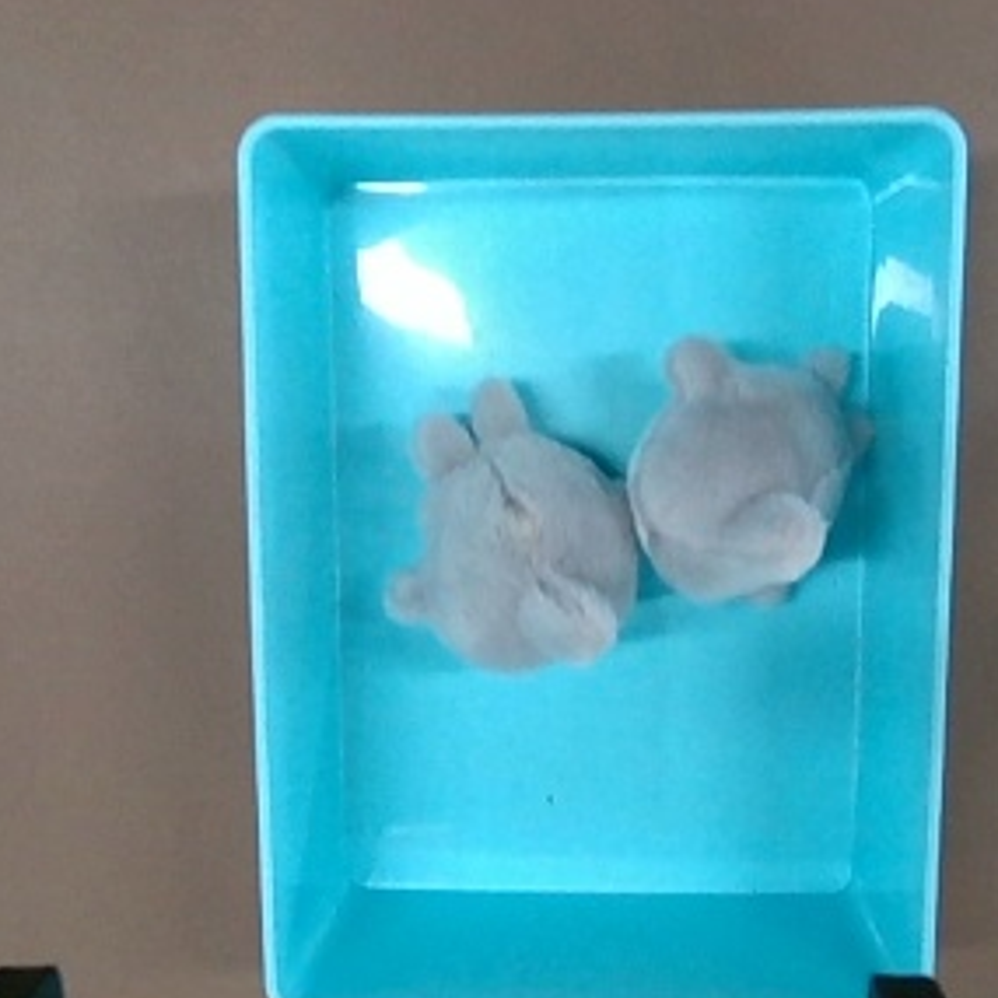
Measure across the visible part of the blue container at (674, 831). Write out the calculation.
Actual size ≈ 24.5 cm
Edges: (253, 567), (947, 567)
Size in pixels = 947 − 253 = 694 px
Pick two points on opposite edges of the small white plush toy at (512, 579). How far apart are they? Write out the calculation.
Actual size ≈ 9.0 cm
Edges: (497, 666), (539, 435)
Size in pixels = √((539 − 497)² + (666 − 435)²) = 235 px
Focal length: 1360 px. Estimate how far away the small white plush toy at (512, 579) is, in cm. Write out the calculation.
Depth = focal length × actual size ÷ size in pixels = 1360 × 9.0 ÷ 235 = 52.1 cm
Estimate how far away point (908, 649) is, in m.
0.505
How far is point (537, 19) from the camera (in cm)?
54.1
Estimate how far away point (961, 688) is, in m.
0.573
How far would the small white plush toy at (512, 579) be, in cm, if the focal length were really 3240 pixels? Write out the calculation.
Depth = focal length × actual size ÷ size in pixels = 3240 × 9.0 ÷ 235 = 124.1 cm
